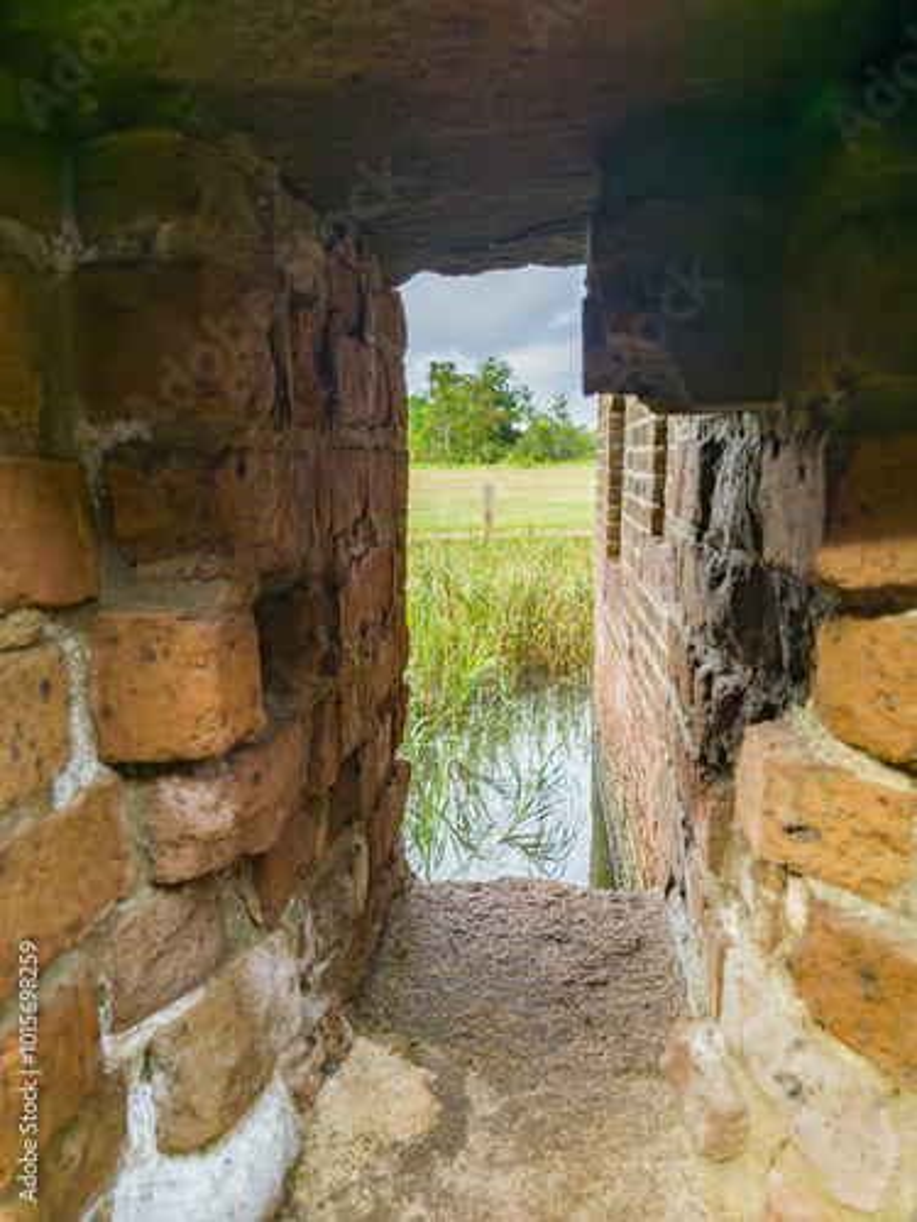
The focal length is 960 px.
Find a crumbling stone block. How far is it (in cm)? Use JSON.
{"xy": [226, 1047], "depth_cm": 64.1}
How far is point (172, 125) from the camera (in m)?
0.579
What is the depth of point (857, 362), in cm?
56.3
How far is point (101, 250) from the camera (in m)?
0.586
